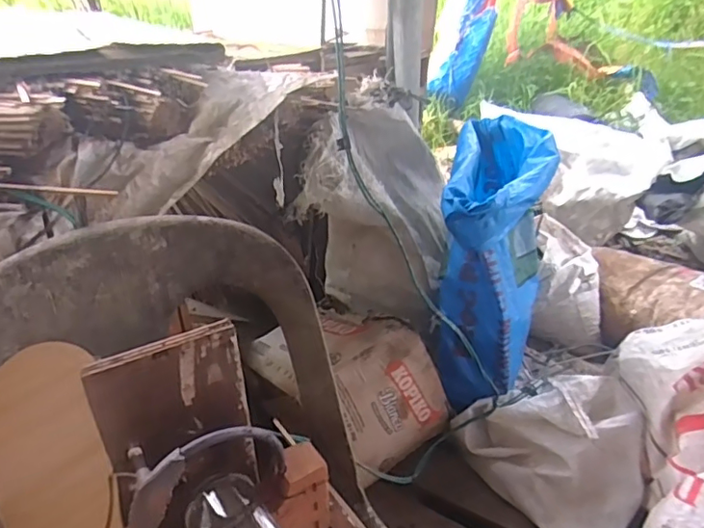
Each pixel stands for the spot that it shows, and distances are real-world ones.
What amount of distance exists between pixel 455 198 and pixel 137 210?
531 millimetres

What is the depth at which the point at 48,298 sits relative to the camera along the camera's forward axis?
53.5cm

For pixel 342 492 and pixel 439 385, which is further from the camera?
pixel 439 385

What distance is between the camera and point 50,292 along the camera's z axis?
1.759 ft

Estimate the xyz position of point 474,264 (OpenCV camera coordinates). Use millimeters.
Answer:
(225, 1, 1000)

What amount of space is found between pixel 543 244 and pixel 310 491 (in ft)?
3.643

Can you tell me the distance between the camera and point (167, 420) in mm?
547

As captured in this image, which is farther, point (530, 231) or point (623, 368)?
point (530, 231)

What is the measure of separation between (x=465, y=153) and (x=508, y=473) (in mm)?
645

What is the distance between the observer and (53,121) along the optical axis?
633 mm

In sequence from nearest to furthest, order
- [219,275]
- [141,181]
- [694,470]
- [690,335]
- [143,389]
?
1. [143,389]
2. [219,275]
3. [141,181]
4. [694,470]
5. [690,335]

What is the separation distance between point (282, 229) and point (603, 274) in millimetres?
965

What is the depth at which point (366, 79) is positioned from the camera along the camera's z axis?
1.195 m

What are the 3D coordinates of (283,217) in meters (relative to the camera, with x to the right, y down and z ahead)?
(-0.150, -0.103, 1.193)

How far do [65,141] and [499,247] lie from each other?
738 mm

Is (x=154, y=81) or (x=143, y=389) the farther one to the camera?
(x=154, y=81)

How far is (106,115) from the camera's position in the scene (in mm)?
692

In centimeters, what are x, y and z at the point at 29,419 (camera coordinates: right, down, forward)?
(-47.2, 22.7, 79.4)

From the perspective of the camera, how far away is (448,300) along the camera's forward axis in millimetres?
1083

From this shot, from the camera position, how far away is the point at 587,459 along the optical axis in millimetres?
925

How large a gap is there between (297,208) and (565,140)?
156.0 cm

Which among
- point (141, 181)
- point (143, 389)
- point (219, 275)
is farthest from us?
point (141, 181)

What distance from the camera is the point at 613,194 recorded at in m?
1.988
